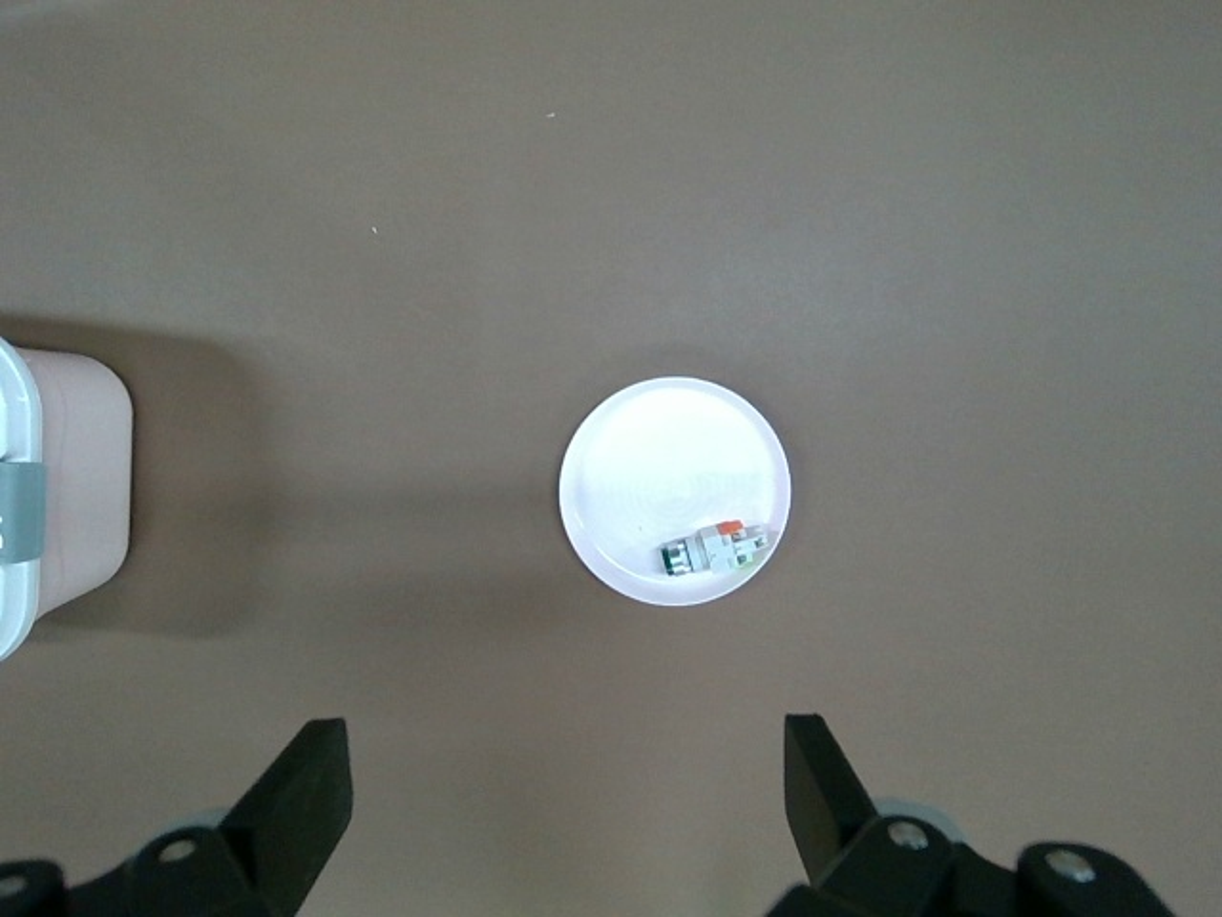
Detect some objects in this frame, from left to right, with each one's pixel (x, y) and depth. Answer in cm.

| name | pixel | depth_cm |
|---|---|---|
| white plastic container | [65, 419] | 50.9 |
| white round plate | [659, 461] | 60.2 |
| small electrical connector | [732, 545] | 58.0 |

